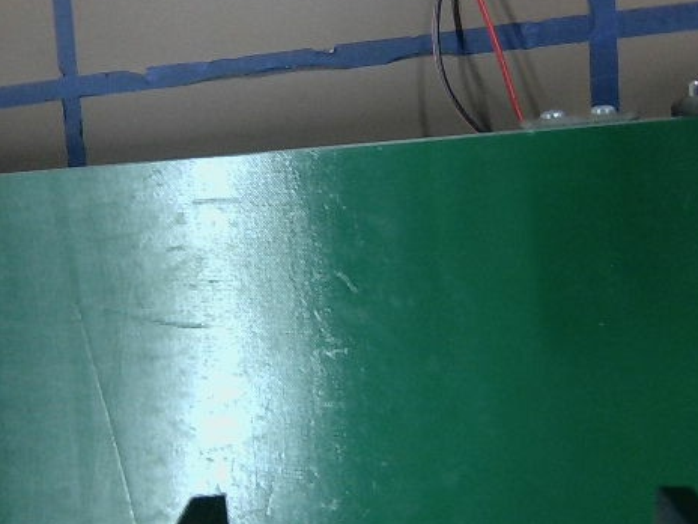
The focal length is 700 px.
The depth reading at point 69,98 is 33.1 centimetres.
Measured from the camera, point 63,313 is 26.3 centimetres away.
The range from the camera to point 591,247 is 20.1 centimetres.
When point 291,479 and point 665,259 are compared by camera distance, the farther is point 291,479.
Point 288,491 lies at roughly 24.0 centimetres from the camera.
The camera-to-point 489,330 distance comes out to 21.4 centimetres.
